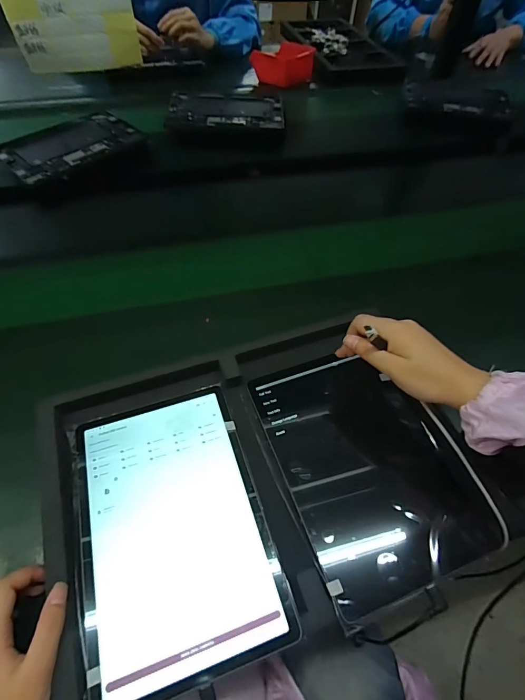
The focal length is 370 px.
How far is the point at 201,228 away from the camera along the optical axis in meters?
0.852

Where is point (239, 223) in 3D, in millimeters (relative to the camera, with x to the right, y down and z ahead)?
(-55, -295, 861)

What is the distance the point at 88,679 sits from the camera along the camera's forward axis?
0.283 meters

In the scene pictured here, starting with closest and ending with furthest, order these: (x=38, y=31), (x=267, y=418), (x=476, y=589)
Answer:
(x=38, y=31) < (x=267, y=418) < (x=476, y=589)

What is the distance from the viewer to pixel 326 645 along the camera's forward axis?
1.492 ft

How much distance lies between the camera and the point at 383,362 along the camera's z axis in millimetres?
346

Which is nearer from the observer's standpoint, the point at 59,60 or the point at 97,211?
the point at 59,60

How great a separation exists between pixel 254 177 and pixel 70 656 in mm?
830

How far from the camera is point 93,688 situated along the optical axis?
0.281 meters

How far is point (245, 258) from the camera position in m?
0.892

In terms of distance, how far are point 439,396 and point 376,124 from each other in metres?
1.022

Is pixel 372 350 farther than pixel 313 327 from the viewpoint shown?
No

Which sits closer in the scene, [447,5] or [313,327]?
[313,327]

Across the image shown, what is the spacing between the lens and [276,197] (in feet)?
2.762

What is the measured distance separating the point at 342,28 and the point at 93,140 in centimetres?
92.4

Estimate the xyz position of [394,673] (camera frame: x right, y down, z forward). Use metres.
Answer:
(0.162, 0.400, 0.454)

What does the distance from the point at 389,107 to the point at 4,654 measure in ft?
4.246

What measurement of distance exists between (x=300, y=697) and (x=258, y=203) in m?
0.857

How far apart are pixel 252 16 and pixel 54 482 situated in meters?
1.344

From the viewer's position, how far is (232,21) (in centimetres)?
101.2

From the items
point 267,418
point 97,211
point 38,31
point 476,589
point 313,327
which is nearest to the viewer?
point 38,31

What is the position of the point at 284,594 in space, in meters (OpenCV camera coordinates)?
(0.019, 0.211, 0.318)

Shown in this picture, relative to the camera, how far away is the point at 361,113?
1.041 meters
